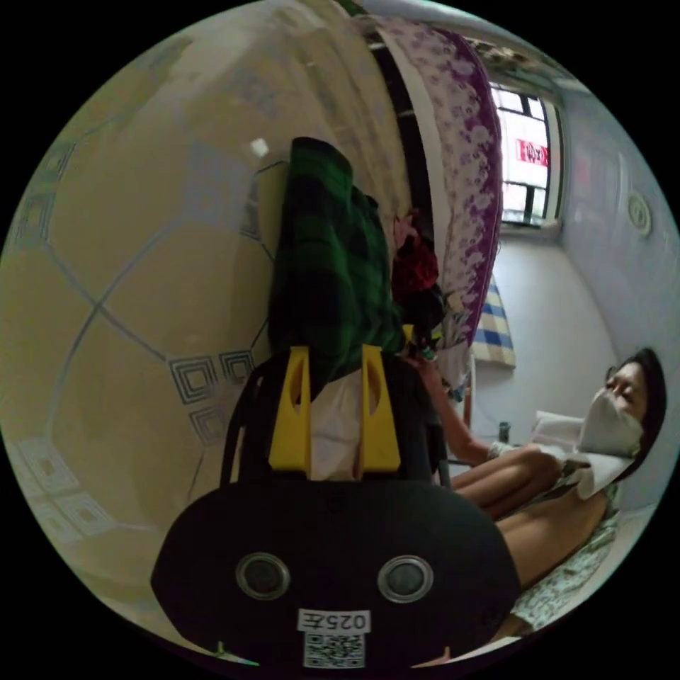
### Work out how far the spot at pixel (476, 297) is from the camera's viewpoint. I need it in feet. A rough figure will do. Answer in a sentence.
I'd estimate 5 feet.

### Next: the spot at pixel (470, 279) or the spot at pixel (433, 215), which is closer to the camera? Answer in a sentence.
It's the spot at pixel (433, 215).

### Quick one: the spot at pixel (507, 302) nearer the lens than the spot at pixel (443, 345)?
No

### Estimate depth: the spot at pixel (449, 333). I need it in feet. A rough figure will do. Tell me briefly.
Close to 4 feet.

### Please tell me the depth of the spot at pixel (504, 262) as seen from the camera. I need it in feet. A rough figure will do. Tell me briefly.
Looks like 9 feet.

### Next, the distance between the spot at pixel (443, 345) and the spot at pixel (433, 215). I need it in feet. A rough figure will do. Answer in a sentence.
I get 3 feet.

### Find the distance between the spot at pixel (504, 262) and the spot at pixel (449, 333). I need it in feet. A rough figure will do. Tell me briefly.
Somewhere around 10 feet.

